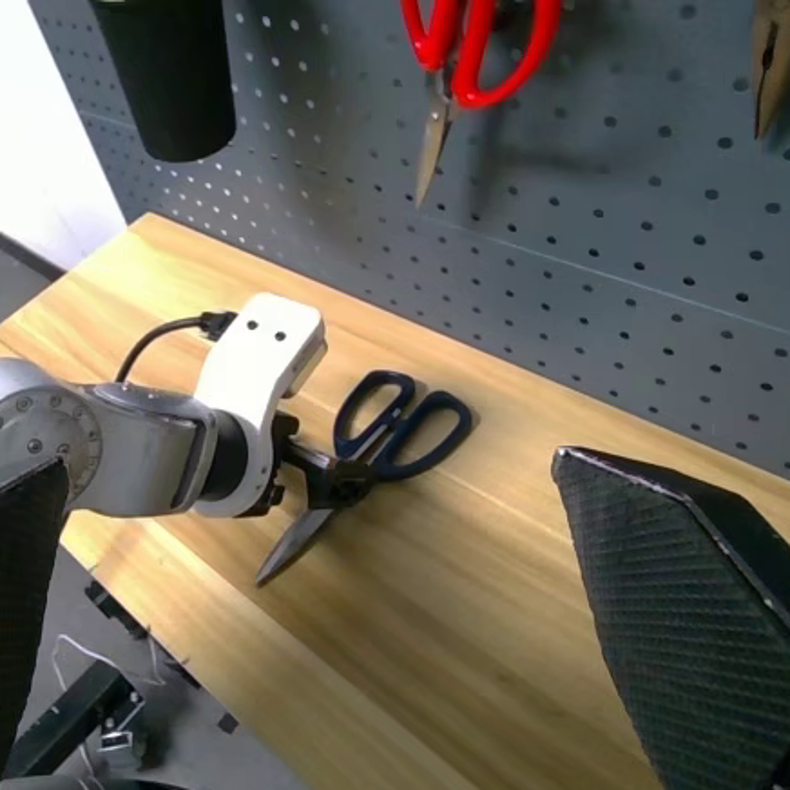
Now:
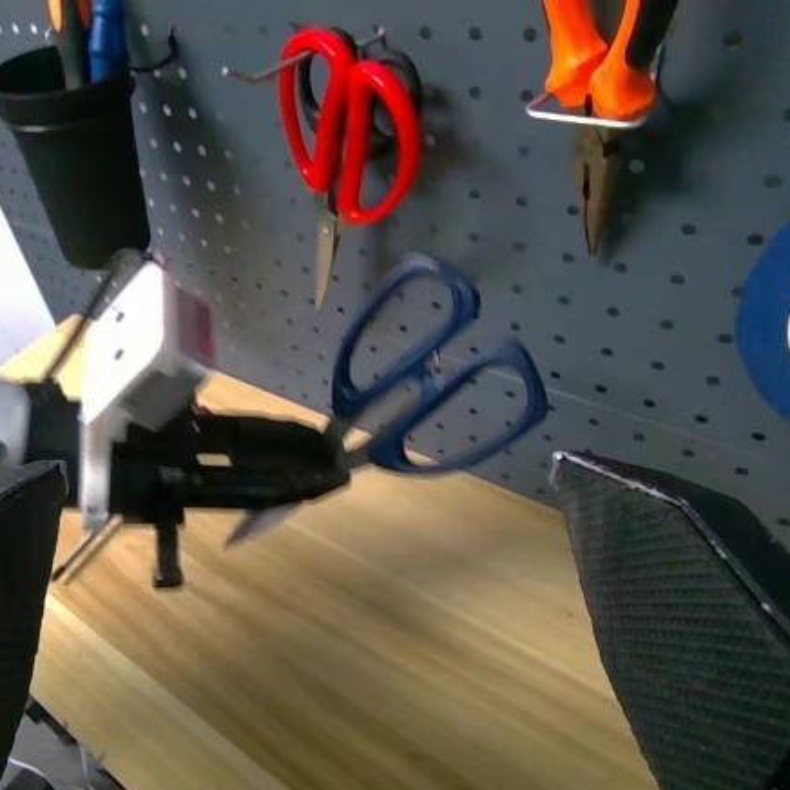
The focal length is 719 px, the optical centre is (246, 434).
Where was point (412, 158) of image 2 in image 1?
[547, 30]
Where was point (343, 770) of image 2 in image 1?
[430, 689]
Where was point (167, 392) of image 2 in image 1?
moved
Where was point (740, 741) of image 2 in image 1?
on the gripper
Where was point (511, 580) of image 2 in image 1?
hidden
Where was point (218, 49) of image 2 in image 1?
out of view
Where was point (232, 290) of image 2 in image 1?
[320, 186]
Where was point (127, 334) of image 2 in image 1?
moved
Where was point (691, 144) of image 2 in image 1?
out of view
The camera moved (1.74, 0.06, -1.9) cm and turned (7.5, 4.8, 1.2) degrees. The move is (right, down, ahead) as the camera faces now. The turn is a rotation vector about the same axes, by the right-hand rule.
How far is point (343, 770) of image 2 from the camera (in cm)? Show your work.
Match in image 1: (430, 689)
Lens distortion: small
Without the rotation = (430, 689) rotated by (-7.5, -4.8, -1.2) degrees = (382, 791)
Shift in x = 382 - 343 = 39 px
Pixels from centre = 382 - 246 = 136 px
Depth = (focal length × move right - pixels from centre × move ahead) / shift = (719 × 1.74 - 136 × (-1.9)) / 39 = (1251.06 - (-258.4)) / 39 = 1509.46 / 39 = 38.7 cm
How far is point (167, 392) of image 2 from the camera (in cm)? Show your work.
Match in image 1: it moved, so can't triangulate
Depth by eye ≈ 26.9 cm
